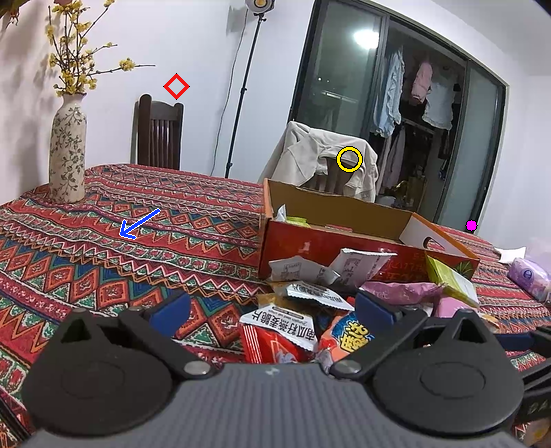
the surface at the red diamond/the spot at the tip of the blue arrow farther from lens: The surface at the red diamond.
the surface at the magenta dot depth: 2.3 m.
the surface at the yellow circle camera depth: 1.2 m.
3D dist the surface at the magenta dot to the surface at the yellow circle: 2.2 m.
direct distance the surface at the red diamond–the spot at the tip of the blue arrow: 1.0 m.
